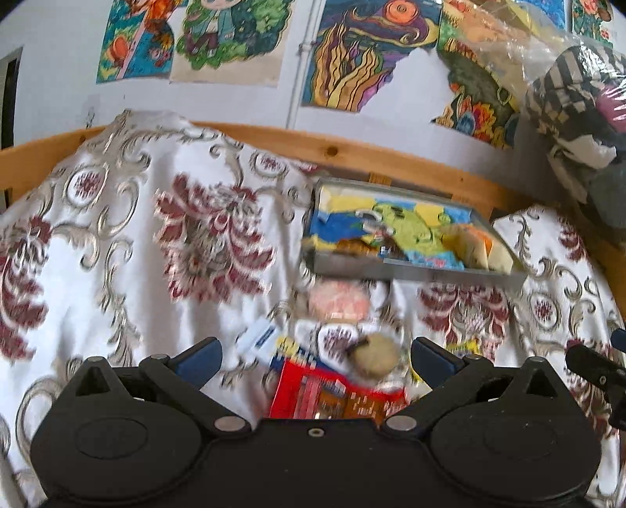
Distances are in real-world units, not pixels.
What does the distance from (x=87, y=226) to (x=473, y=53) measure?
0.785 m

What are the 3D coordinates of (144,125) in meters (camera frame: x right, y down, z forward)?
(-0.240, -0.202, 0.320)

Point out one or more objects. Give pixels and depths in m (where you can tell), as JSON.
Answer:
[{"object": "gold wrapper", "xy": [352, 247], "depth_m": 0.379}, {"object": "tan round snack", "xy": [378, 358], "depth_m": 0.278}, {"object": "light blue packet", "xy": [434, 258]}, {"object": "grey tray", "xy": [411, 272], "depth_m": 0.378}, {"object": "white-and-blue sachet", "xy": [258, 338], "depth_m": 0.279}, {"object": "red packet", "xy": [333, 395], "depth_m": 0.251}]

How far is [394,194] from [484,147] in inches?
10.92

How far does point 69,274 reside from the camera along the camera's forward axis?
21.5cm

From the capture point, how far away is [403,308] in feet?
1.140

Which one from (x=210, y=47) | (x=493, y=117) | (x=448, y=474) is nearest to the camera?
(x=448, y=474)

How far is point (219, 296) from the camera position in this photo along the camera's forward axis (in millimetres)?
285

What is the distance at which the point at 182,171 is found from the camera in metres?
0.314

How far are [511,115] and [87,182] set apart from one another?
0.848m

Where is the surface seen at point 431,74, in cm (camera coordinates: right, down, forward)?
(25.3, -42.9, 50.2)

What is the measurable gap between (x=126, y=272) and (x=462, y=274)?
16.34 inches

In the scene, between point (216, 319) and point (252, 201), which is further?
point (252, 201)

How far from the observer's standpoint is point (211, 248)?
30.7cm

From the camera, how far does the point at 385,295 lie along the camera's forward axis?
38.5cm

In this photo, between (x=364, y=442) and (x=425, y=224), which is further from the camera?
(x=425, y=224)

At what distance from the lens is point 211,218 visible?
12.46 inches

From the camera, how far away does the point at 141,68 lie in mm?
474
